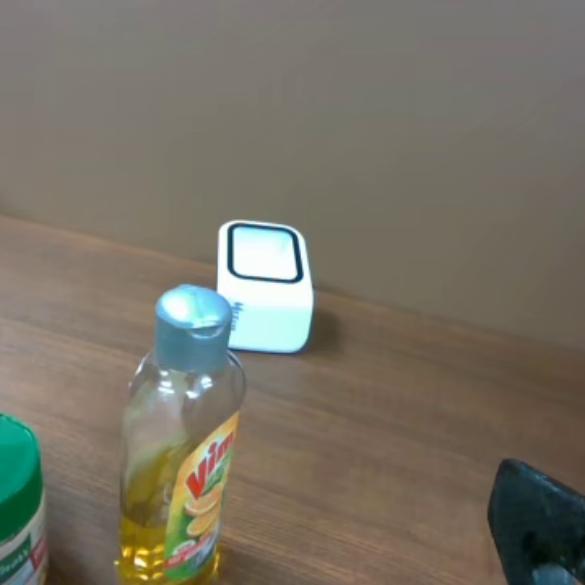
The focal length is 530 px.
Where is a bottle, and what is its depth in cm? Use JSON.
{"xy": [189, 381], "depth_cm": 21.0}
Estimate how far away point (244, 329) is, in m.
0.48
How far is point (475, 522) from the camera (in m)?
0.34
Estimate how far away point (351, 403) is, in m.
0.44
